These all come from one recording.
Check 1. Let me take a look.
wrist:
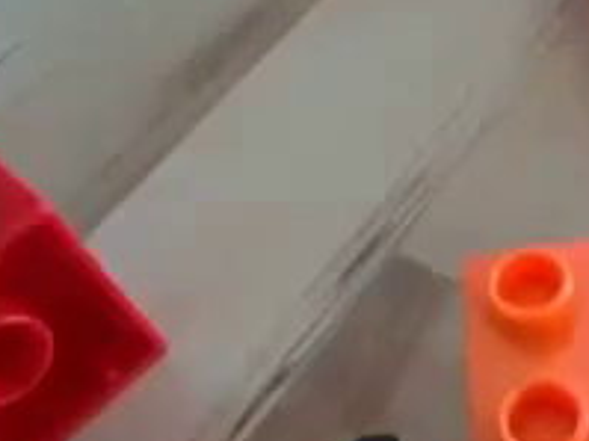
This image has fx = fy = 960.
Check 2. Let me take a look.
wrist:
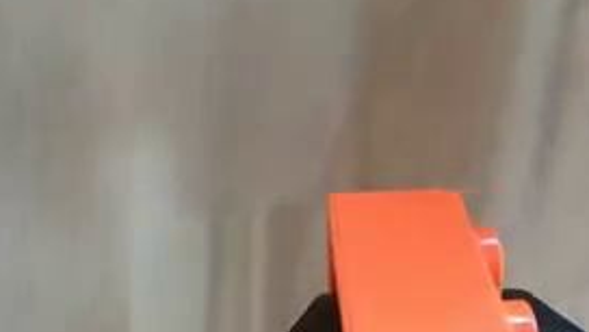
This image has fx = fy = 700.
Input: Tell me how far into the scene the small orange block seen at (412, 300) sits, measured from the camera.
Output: approximately 85 millimetres
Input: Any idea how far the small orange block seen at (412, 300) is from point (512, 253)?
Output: approximately 86 millimetres
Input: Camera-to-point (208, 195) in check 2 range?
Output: approximately 151 millimetres
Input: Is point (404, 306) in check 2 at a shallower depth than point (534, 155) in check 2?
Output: yes
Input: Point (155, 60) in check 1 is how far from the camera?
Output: approximately 170 millimetres
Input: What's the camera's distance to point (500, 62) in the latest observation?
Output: approximately 151 millimetres
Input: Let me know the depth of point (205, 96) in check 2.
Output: approximately 146 millimetres
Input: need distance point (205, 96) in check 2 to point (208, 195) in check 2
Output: approximately 21 millimetres
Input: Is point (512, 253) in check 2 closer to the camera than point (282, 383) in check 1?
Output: no
